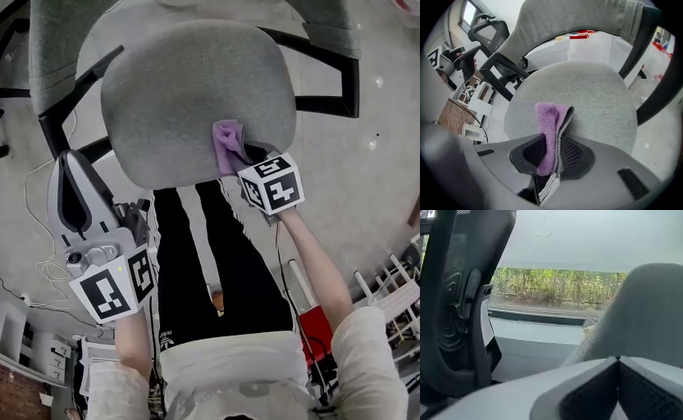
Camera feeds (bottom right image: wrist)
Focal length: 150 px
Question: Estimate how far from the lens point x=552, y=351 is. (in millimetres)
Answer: About 888 millimetres.

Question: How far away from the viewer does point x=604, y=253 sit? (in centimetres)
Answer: About 97.4 centimetres.

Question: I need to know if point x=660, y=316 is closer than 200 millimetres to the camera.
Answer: Nope.

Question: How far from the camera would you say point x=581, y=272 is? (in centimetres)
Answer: About 107.8 centimetres.

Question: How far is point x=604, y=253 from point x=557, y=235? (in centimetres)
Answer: About 36.5 centimetres.

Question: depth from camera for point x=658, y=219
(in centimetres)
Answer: About 79.1 centimetres.

